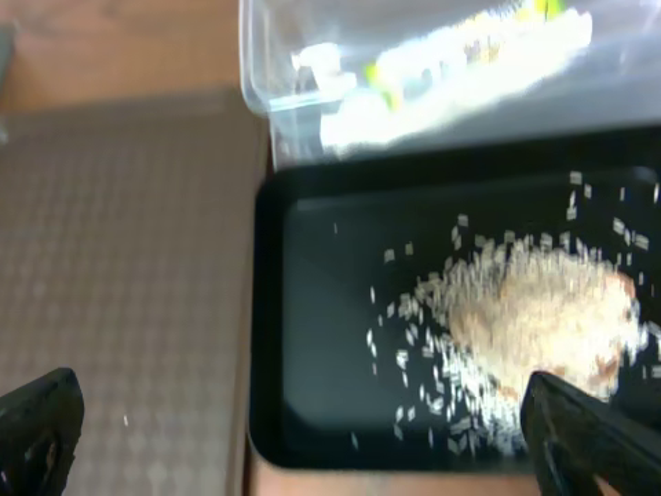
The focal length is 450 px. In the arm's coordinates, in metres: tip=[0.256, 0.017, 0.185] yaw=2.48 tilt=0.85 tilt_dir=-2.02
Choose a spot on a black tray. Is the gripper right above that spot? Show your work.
Black tray: pixel (342, 212)
Spot straight below the gripper: (370, 426)
Offset right in the picture: about -0.012 m
Offset up in the picture: about 0.144 m
Picture right, in the arm's axes = (cos(yaw), sin(yaw)) = (cos(2.48), sin(2.48)) = (-0.789, 0.614)
Picture up, in the arm's axes = (-sin(yaw), cos(yaw)) = (-0.614, -0.789)
Move = offset right * picture right + offset up * picture up = -0.012 * (-0.789, 0.614) + 0.144 * (-0.614, -0.789) = (-0.079, -0.121) m
Goal = tip + move = (0.256, 0.017) + (-0.079, -0.121) = (0.177, -0.104) m
Distance to move = sqrt((-0.079)^2 + (-0.121)^2) = 0.145 m
Lined up (within 0.02 m)? 0.145 >= 0.02, so no
